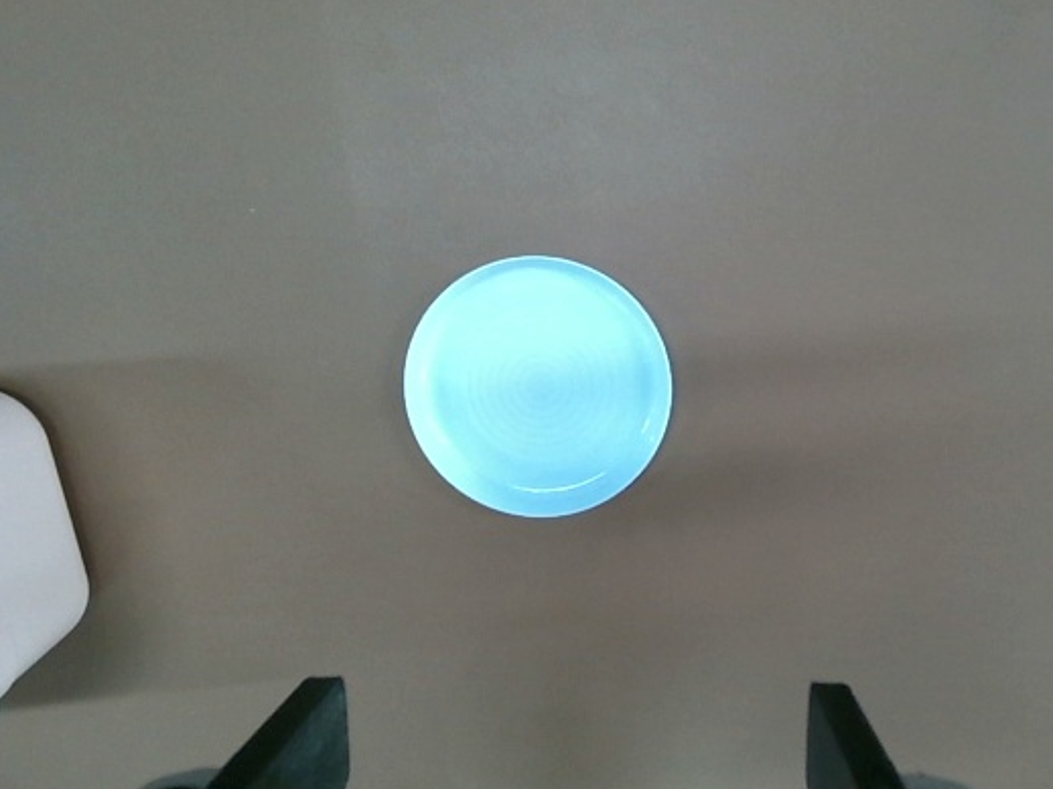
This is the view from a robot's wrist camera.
the light blue plate width across (millimetres) ... 186
direct distance the light blue plate near (538, 386)–the closed white lunch box near (19, 536) (millimetres) ... 349
